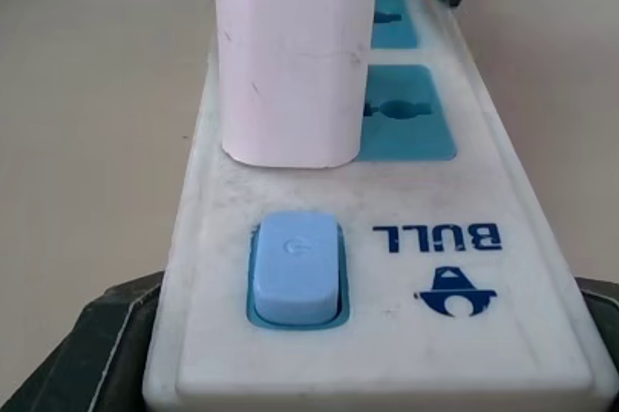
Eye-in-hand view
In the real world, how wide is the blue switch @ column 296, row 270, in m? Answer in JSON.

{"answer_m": 0.012}

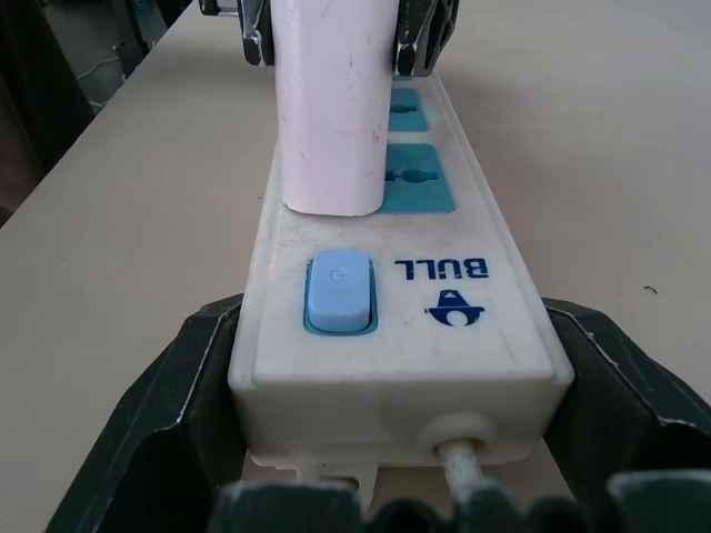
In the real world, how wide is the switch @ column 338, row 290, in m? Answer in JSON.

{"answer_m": 0.011}

